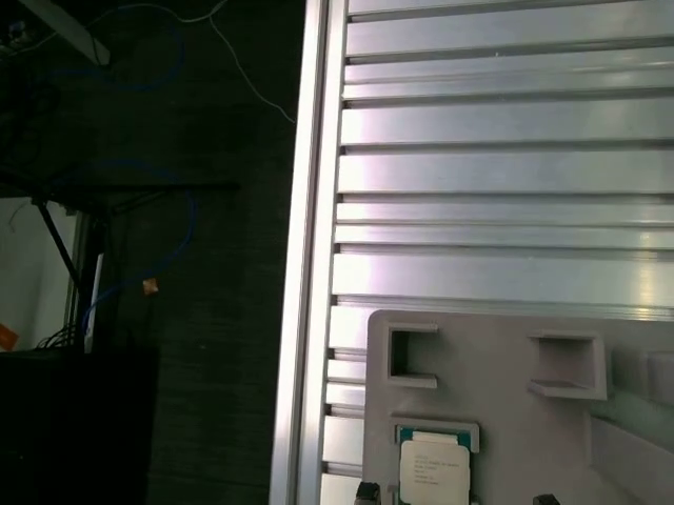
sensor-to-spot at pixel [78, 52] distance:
118 centimetres.
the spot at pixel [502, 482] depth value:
27 centimetres.
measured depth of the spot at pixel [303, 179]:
31 centimetres.
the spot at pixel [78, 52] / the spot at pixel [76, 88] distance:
11 centimetres.
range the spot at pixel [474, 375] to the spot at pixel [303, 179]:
18 centimetres.
